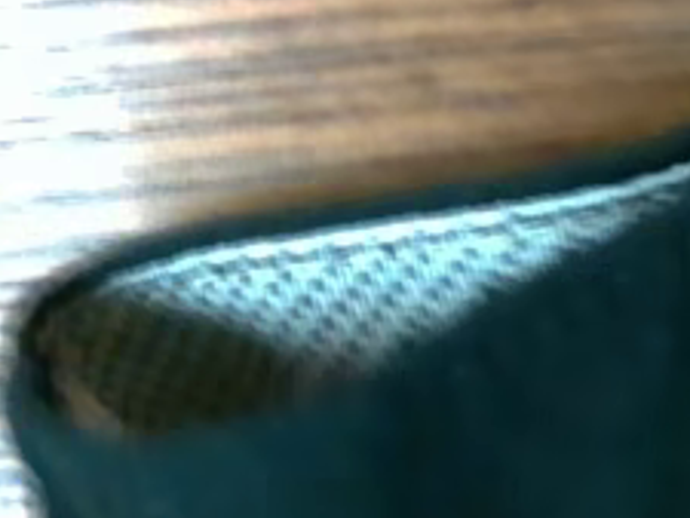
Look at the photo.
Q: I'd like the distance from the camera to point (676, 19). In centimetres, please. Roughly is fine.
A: ~7 centimeters
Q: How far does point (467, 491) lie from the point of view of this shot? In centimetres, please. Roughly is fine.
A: ~8 centimeters
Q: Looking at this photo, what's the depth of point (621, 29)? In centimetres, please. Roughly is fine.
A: ~7 centimeters
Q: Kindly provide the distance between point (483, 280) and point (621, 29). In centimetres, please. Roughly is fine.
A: ~2 centimeters
